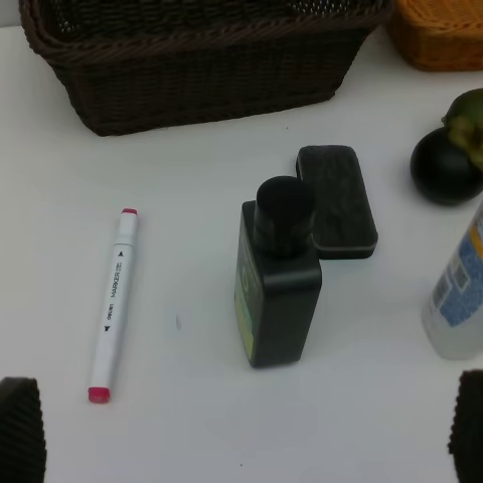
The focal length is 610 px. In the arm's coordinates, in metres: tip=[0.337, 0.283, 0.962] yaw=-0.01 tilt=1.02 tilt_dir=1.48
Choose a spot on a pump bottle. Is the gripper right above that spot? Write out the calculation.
Pump bottle: at (277, 287)
Where the gripper would land: below the picture
Gap right in the picture ~ 0.043 m
Gap up in the picture ~ 0.121 m
Picture right, in the arm's axes = (cos(yaw), sin(yaw)) = (cos(-0.01), sin(-0.01)) = (1.000, -0.010)
Picture up, in the arm's axes = (-sin(yaw), cos(yaw)) = (0.010, 1.000)
Move = gap right * picture right + gap up * picture up = 0.043 * (1.000, -0.010) + 0.121 * (0.010, 1.000) = (0.044, 0.121) m
New position = tip + move = (0.337, 0.283) + (0.044, 0.121) = (0.381, 0.404) m
Distance to move = sqrt(0.044**2 + 0.121**2) = 0.129 m
Lined up (within 0.02 m)? 0.129 >= 0.02, so no
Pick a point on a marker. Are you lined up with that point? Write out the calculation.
Marker: at (112, 307)
Where the gripper would land: below the picture
Gap right in the picture ~ -0.050 m
Gap up in the picture ~ 0.157 m
Picture right, in the arm's axes = (cos(yaw), sin(yaw)) = (cos(-0.01), sin(-0.01)) = (1.000, -0.010)
Picture up, in the arm's axes = (-sin(yaw), cos(yaw)) = (0.010, 1.000)
Move = gap right * picture right + gap up * picture up = -0.050 * (1.000, -0.010) + 0.157 * (0.010, 1.000) = (-0.048, 0.158) m
New position = tip + move = (0.337, 0.283) + (-0.048, 0.158) = (0.289, 0.441) m
Distance to move = sqrt((-0.048)**2 + 0.158**2) = 0.165 m
Lined up (within 0.02 m)? 0.165 >= 0.02, so no
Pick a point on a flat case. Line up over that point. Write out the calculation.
Flat case: at (337, 200)
Where the gripper would land: below the picture
Gap right in the picture ~ 0.113 m
Gap up in the picture ~ 0.255 m
Picture right, in the arm's axes = (cos(yaw), sin(yaw)) = (cos(-0.01), sin(-0.01)) = (1.000, -0.010)
Picture up, in the arm's axes = (-sin(yaw), cos(yaw)) = (0.010, 1.000)
Move = gap right * picture right + gap up * picture up = 0.113 * (1.000, -0.010) + 0.255 * (0.010, 1.000) = (0.116, 0.254) m
New position = tip + move = (0.337, 0.283) + (0.116, 0.254) = (0.453, 0.537) m
Distance to move = sqrt(0.116**2 + 0.254**2) = 0.279 m
Already lined up (within 0.02 m)? 0.279 >= 0.02, so no
